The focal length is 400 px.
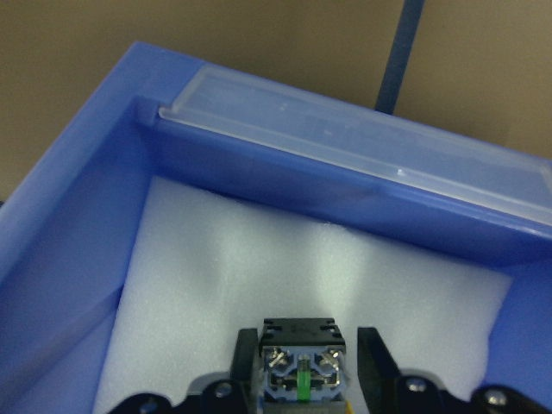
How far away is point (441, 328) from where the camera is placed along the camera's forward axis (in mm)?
187

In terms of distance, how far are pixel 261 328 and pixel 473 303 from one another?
9.9cm

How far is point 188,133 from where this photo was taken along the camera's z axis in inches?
5.52

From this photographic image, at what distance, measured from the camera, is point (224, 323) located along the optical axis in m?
0.18

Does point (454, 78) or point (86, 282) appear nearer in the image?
point (86, 282)

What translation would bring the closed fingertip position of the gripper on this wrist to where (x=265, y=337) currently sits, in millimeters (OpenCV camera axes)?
(-17, -6, 0)

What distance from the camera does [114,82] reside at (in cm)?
13.8

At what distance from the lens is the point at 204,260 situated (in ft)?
0.59

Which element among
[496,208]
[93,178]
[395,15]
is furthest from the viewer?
[395,15]

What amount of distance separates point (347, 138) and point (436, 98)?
87mm

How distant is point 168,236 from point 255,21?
114 millimetres

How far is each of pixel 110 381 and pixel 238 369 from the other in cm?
9.0

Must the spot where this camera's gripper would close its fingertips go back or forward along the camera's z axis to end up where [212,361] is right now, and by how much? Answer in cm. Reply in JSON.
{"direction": "forward", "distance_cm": 2.5}

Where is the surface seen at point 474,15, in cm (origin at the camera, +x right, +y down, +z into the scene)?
(10.0, -9.8, 20.2)

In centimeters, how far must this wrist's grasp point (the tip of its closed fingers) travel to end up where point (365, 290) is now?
4.2

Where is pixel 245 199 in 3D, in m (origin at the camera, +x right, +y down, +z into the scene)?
(-0.014, -0.004, 0.180)

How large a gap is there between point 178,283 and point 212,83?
8.9 cm

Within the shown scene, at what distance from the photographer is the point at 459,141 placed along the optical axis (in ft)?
0.53

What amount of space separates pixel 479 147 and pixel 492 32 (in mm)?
83

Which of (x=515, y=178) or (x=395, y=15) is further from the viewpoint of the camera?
(x=395, y=15)

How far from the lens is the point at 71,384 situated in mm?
151

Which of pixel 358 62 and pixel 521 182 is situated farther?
pixel 358 62

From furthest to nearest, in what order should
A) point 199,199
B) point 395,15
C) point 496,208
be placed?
point 395,15 > point 199,199 > point 496,208

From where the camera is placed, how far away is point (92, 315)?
0.15 meters

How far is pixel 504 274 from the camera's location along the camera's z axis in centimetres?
18.5

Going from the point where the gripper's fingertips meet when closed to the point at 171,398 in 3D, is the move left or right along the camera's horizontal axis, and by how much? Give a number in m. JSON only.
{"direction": "left", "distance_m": 0.062}

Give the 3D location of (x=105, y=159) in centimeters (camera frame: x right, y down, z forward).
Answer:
(-5.4, -1.5, 12.6)
